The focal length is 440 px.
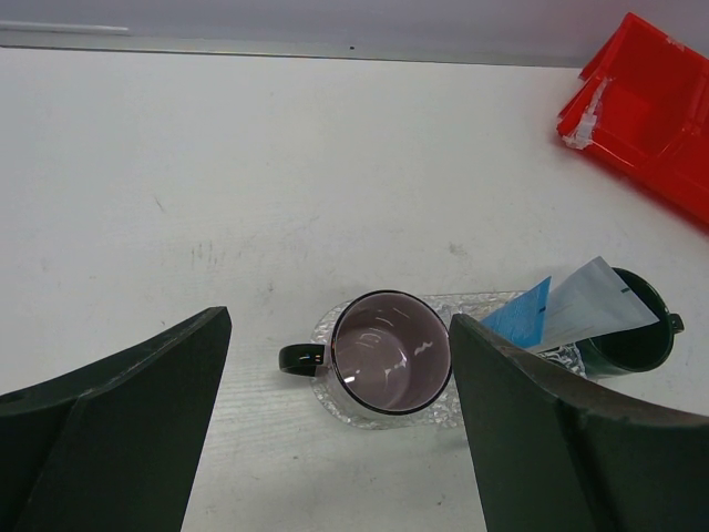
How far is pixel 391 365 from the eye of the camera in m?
0.380

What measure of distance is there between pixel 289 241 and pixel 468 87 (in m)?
0.313

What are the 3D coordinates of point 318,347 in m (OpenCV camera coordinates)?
(-0.023, 0.053, 0.304)

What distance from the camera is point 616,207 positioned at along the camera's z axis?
51.6 cm

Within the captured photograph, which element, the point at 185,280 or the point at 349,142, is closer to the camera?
the point at 185,280

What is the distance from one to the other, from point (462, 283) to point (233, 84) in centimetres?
32.7

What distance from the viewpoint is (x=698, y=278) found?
19.64 inches

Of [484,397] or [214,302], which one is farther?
[214,302]

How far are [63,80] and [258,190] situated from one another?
231mm

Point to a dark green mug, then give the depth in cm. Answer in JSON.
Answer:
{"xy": [637, 345], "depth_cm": 38.1}

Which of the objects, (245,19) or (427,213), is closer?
(427,213)

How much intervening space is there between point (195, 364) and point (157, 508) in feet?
0.116

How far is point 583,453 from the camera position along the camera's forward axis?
63 millimetres

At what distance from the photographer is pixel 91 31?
0.477m

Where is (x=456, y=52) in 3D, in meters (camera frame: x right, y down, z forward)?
(0.139, -0.289, 0.574)

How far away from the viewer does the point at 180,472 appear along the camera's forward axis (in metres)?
0.110

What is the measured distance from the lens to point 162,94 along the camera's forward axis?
0.454 metres

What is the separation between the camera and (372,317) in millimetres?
360
